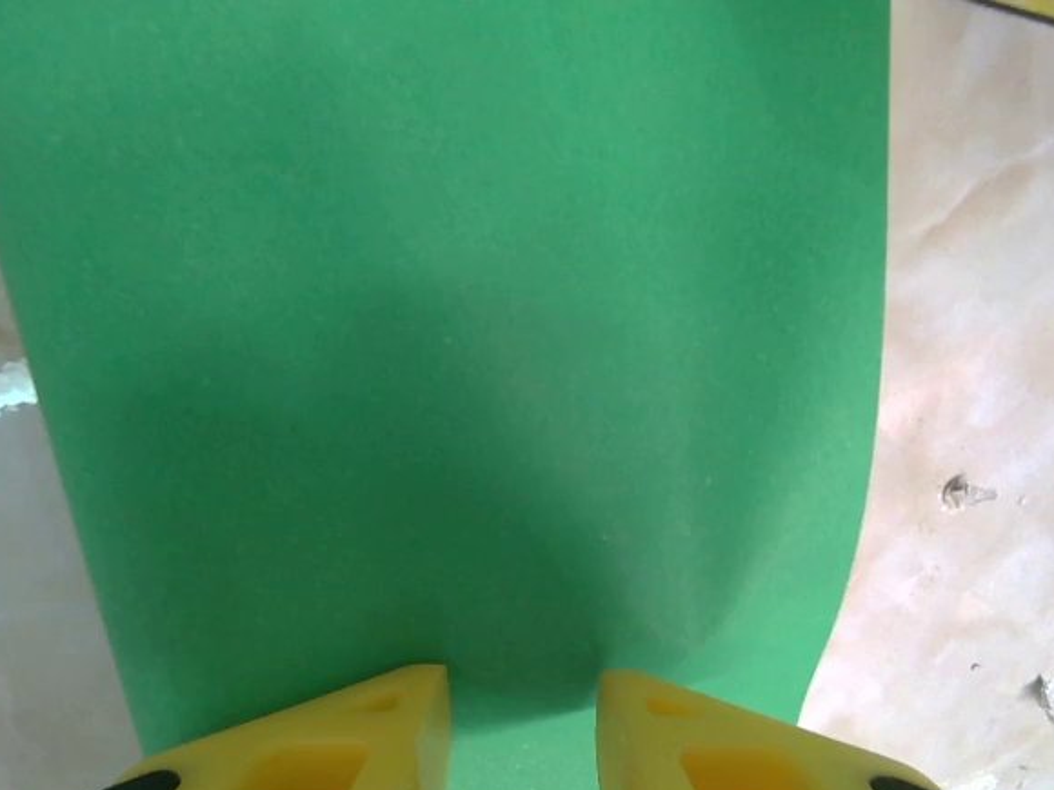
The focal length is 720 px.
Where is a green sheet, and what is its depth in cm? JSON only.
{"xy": [451, 325], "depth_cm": 8.5}
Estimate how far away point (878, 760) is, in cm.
6.7
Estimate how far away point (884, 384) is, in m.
0.108
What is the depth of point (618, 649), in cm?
10.4
